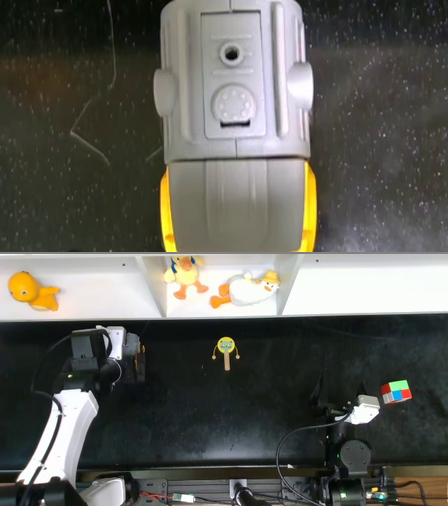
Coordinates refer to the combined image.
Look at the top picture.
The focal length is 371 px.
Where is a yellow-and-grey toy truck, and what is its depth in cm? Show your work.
Pixel: (233, 133)
Edge pixels: (163, 136), (309, 128)
Size in pixels = √((309 − 163)² + (136 − 128)²) = 146 px
Actual size ≈ 4.4 cm
Distance = focal length × actual size ÷ size in pixels = 371 × 4.4 ÷ 146 = 11.2 cm
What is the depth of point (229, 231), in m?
0.10
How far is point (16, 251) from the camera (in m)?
0.17
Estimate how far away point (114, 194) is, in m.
0.17
